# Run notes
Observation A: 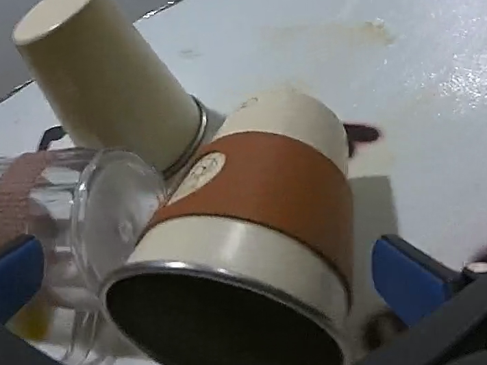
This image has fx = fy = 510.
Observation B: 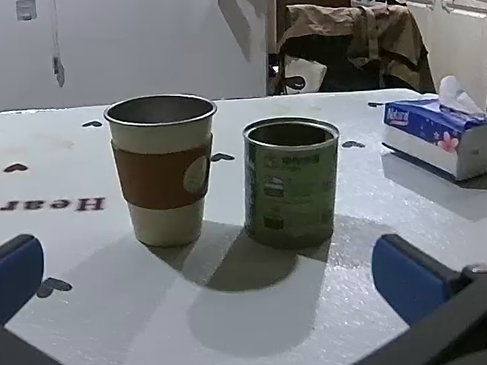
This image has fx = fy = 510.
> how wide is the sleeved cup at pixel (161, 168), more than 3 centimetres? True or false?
true
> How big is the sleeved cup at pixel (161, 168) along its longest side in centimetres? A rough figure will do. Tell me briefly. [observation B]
12 centimetres or so.
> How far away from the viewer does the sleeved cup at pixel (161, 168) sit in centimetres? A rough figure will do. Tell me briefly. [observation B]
35 centimetres.
